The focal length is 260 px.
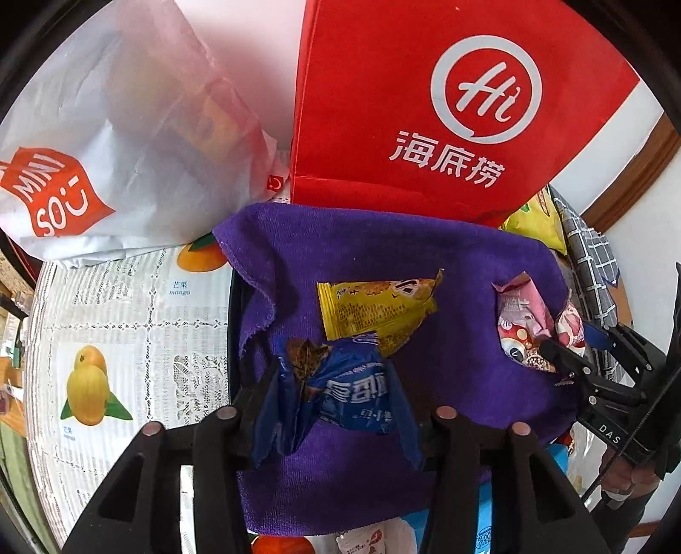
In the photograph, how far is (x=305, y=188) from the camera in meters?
0.184

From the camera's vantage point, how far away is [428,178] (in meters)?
0.176

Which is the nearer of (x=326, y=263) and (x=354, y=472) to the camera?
(x=354, y=472)

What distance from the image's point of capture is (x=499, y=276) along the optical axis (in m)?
0.234

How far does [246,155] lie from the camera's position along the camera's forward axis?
164mm

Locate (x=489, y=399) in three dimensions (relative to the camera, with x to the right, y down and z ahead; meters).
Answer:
(0.129, 0.087, 0.180)

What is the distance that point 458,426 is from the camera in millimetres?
65

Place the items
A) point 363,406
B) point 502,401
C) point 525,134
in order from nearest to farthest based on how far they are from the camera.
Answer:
point 363,406 → point 525,134 → point 502,401

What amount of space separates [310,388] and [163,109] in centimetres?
15.0

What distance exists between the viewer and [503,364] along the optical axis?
196 millimetres

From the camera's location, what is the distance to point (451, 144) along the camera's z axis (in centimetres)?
14.5

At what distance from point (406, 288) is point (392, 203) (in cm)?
9.1

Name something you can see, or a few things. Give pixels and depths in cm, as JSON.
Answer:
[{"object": "yellow packet", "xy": [374, 311], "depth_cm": 15.2}, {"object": "red bag", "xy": [383, 128], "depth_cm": 13.7}, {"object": "blue snack packet", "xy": [353, 392], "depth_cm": 9.9}, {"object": "purple towel", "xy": [425, 264], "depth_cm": 21.7}, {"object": "white-and-red lychee packet", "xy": [523, 328], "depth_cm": 17.9}]

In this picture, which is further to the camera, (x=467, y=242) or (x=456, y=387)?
(x=467, y=242)

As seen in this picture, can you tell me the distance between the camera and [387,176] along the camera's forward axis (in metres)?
0.176

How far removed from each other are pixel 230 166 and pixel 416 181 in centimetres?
13.6

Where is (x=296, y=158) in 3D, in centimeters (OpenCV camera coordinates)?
(-2.6, -9.2, 15.8)

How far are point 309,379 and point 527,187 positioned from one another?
0.234m
